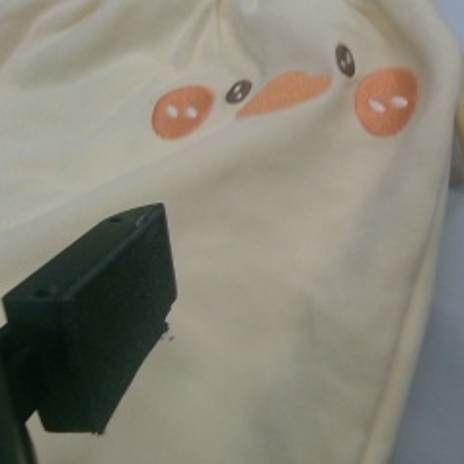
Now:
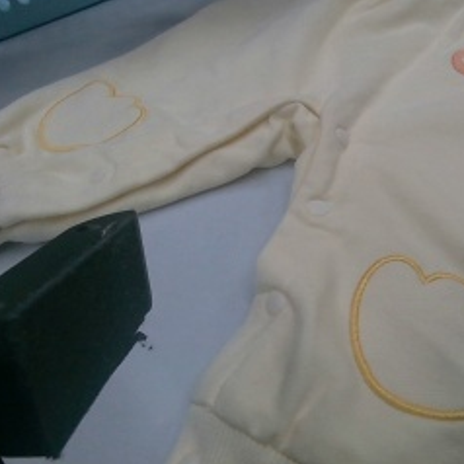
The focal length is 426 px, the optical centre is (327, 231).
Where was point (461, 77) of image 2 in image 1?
[163, 140]
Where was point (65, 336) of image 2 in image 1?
on the gripper
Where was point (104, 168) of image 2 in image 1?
out of view
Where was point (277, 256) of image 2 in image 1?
out of view
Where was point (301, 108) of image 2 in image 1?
out of view
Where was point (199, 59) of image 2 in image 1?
out of view
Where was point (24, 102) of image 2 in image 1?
out of view
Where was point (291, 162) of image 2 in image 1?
out of view
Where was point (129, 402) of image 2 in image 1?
out of view
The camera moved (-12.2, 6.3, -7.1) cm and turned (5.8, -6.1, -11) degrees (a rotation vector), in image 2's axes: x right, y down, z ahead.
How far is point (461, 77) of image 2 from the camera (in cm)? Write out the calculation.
Match in image 1: (163, 140)
Lens distortion: small
With the camera's turn undone = (163, 140) rotated by (-5.8, 6.1, 11) degrees = (231, 162)
Shift in x = 231 − 461 = -230 px
Pixels from centre = 231 − 327 = -96 px
Depth = (focal length × move right − pixels from centre × move ahead) ÷ shift = (426 × (-12.2) − (-96) × (-7.1)) ÷ (-230) = (-5197.2 − 681.6) ÷ (-230) = -5878.8 ÷ (-230) = 25.6 cm
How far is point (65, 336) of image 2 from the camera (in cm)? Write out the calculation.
Match in image 1: it moves with the camera, so can't triangulate
Estimated depth ≈ 6.3 cm
